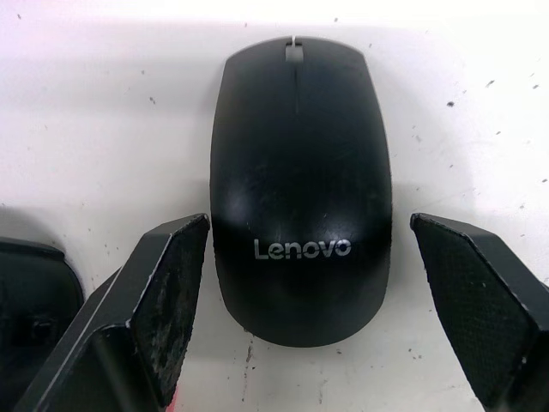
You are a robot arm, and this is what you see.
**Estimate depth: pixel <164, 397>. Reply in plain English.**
From the viewpoint of this photo, pixel <164, 397> is 65 mm away.

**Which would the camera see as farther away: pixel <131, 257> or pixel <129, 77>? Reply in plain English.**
Between pixel <131, 257> and pixel <129, 77>, the object deeper in the scene is pixel <129, 77>.

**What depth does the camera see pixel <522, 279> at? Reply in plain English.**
The distance from the camera to pixel <522, 279> comes out to 63 mm.

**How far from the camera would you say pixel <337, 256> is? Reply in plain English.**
Looking through the camera, pixel <337, 256> is about 87 mm away.

